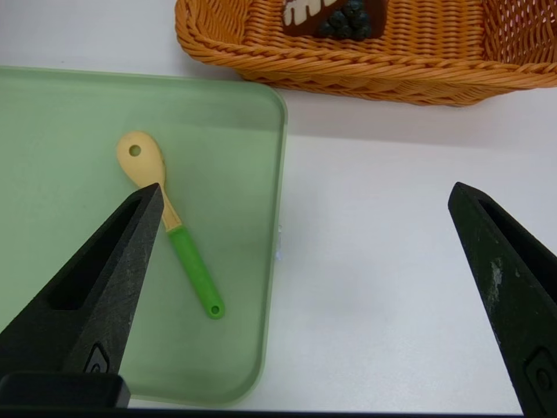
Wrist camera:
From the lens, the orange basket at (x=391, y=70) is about 25.9 centimetres away.
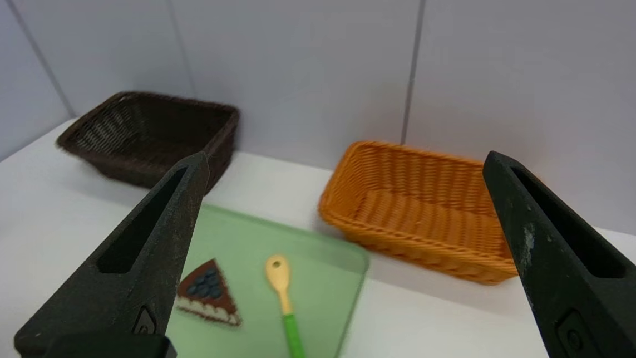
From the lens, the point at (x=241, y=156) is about 74.6 centimetres away.
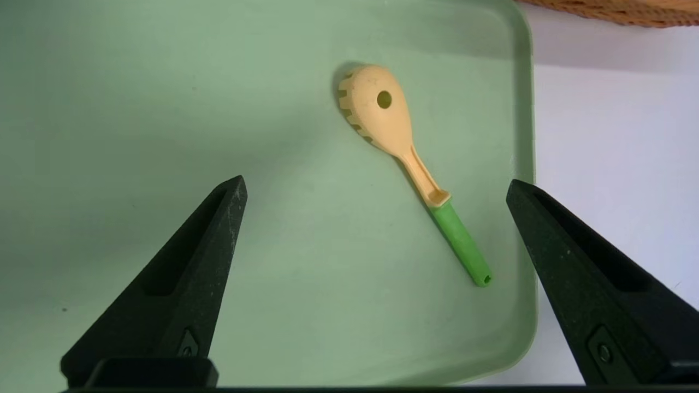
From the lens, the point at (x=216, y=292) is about 9.3 centimetres away.
